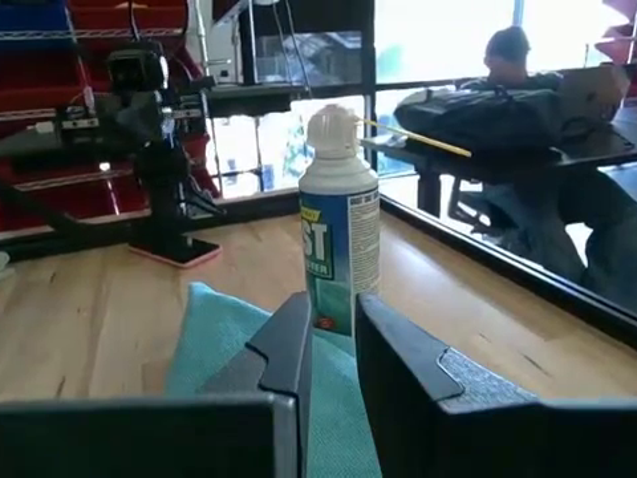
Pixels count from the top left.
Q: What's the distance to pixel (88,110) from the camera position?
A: 50.9 cm.
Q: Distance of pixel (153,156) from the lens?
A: 64.5 cm.
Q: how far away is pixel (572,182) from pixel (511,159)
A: 71.8 cm.
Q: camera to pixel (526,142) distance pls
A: 118.9 cm.
